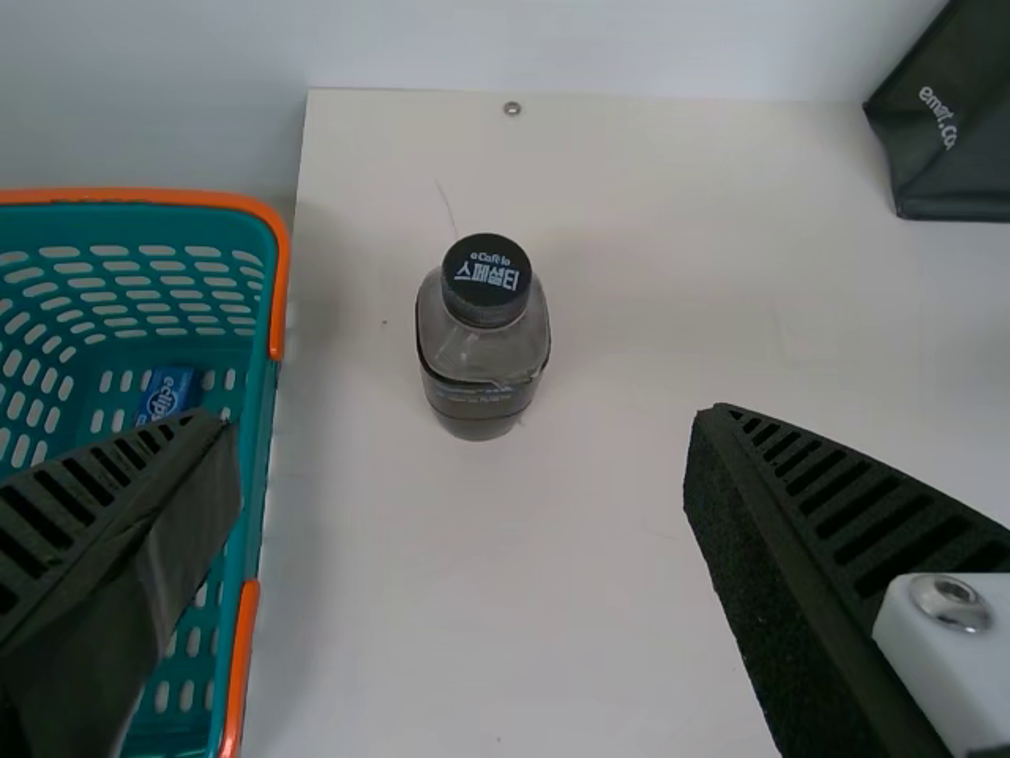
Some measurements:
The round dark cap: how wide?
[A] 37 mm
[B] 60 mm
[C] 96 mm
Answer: A
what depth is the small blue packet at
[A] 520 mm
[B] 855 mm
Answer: A
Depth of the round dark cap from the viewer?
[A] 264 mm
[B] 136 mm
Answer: A
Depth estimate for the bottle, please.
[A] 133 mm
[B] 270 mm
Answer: B
